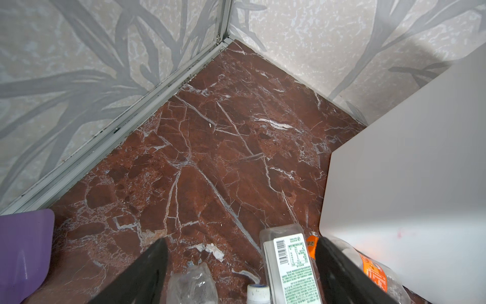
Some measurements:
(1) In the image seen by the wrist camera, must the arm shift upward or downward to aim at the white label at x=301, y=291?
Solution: Down
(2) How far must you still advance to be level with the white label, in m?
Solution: 0.065 meters
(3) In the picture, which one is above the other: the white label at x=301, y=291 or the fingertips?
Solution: The fingertips
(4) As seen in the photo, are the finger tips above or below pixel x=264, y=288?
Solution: Above
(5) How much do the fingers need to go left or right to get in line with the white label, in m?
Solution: 0.083 meters to the right
